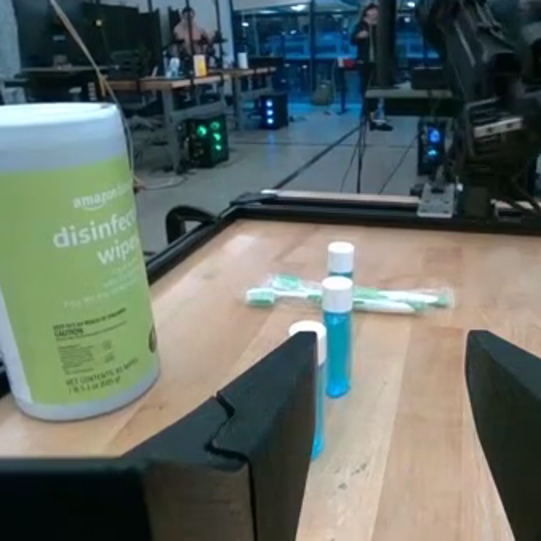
1. In this wrist-cam shot, is the green wipes canister at (37,156) on the left or the right side of the fingers?
Left.
2. Robot, how far forward along the tool axis is the green wipes canister at (37,156) from your fingertips?
21.6cm.
